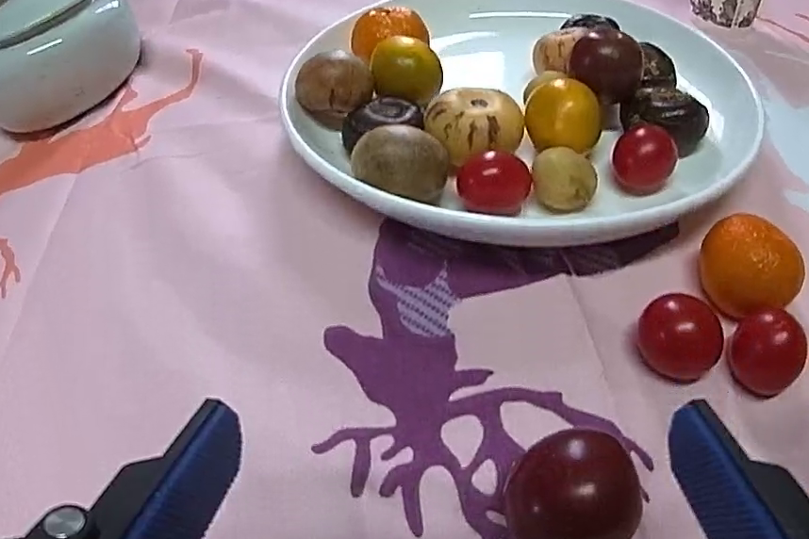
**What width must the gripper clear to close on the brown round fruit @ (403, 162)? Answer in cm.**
3.9 centimetres

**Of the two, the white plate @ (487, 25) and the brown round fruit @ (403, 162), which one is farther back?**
the white plate

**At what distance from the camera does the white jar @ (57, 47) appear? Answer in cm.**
30.2 centimetres

